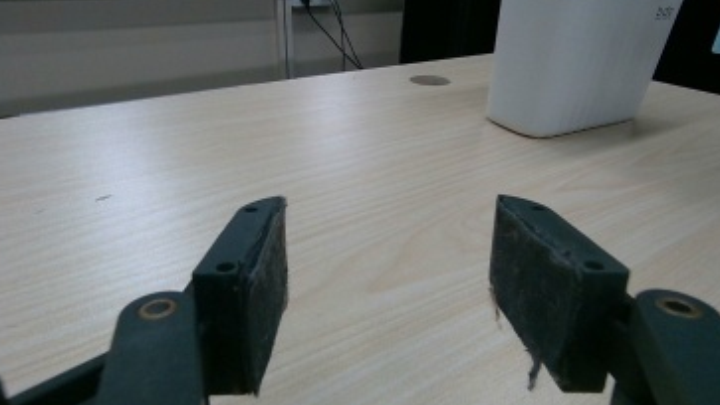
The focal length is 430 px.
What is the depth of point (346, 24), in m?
1.670
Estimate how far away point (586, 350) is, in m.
0.073
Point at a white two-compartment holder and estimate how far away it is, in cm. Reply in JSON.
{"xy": [584, 30], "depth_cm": 31.1}
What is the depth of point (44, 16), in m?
1.185
